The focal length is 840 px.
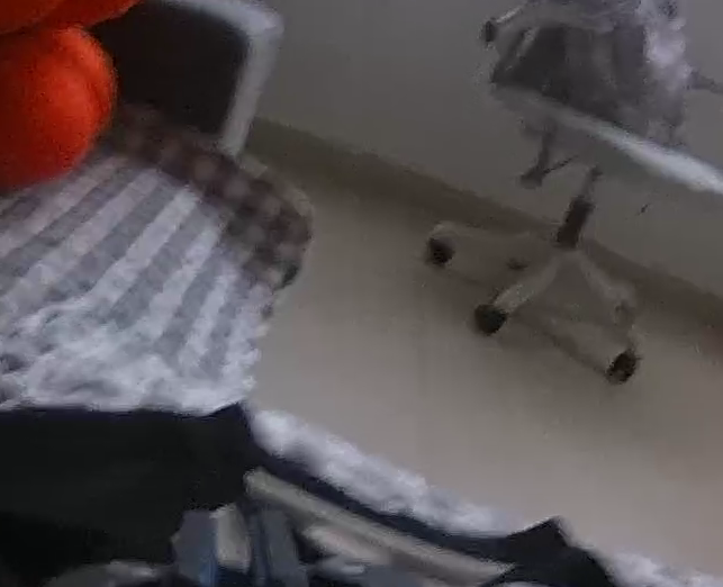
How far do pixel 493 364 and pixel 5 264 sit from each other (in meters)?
1.23

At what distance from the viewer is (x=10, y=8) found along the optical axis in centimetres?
46.4

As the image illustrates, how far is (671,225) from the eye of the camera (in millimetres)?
2343

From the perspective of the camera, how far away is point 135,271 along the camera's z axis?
0.55 metres

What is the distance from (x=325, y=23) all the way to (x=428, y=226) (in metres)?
0.61

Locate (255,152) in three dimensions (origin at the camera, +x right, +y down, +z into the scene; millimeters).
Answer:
(-278, -379, 2224)

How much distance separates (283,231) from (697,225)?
1926 mm

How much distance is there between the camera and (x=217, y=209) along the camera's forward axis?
28.73 inches

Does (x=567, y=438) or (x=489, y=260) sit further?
(x=489, y=260)

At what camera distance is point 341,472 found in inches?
14.35

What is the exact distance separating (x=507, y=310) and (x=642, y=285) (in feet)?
2.73

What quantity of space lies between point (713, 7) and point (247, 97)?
184.1cm

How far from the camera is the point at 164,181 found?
2.276ft

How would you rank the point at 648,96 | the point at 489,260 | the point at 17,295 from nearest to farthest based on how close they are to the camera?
the point at 17,295 → the point at 648,96 → the point at 489,260

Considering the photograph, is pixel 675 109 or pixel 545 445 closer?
pixel 545 445

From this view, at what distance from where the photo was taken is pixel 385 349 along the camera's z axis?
1.49 meters

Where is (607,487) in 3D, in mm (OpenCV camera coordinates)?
(417, 315, 1336)

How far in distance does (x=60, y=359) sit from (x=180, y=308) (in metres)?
0.20

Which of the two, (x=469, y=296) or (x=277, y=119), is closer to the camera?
(x=469, y=296)

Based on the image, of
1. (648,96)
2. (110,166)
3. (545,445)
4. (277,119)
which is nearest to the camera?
(110,166)

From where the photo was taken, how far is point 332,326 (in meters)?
1.49

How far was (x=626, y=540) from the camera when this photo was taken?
1.22 meters

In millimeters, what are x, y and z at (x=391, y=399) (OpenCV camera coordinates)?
(50, 169, 1345)
